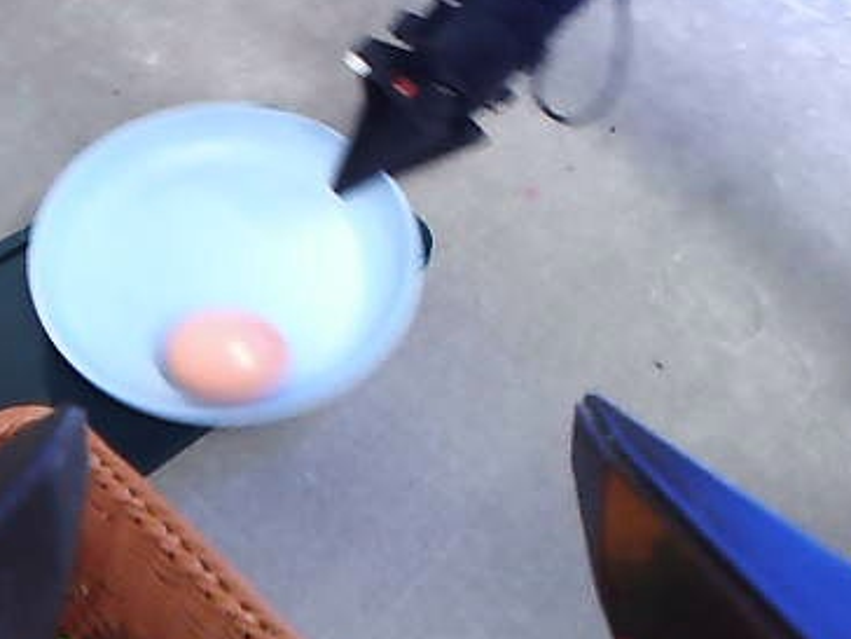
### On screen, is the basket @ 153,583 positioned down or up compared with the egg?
down

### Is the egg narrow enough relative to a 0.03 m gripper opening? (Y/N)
N

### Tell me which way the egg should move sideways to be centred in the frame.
right

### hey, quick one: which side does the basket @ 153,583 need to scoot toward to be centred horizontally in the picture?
right

